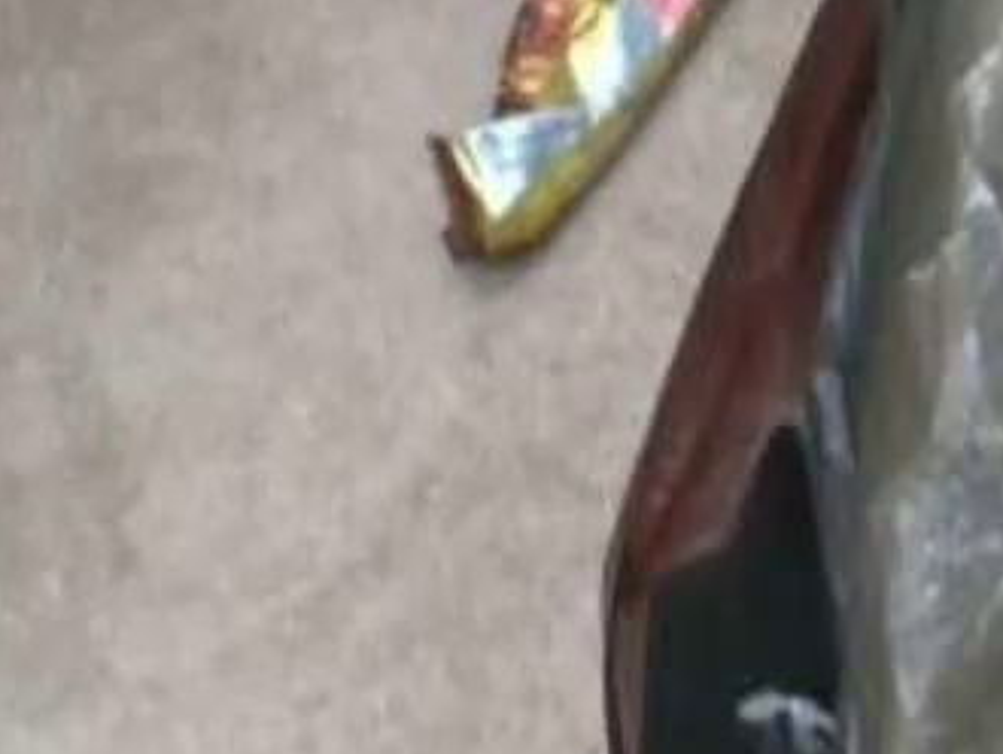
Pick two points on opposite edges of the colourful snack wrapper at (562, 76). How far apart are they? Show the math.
True span ~ 6.5 cm
Endpoints: (508, 40), (638, 126)
Apparent span = sqrt((638 - 508)**2 + (126 - 40)**2) = 156 px
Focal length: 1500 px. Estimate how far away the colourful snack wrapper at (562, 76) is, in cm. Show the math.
Distance from the camera = focal length * true span / apparent span = 1500 * 6.5 / 156 = 62.5 cm
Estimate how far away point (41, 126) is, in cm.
70.7
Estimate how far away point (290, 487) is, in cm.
57.3
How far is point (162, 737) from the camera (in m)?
0.52
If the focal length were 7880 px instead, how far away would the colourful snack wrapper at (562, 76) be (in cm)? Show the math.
Distance from the camera = focal length * true span / apparent span = 7880 * 6.5 / 156 = 328.3 cm
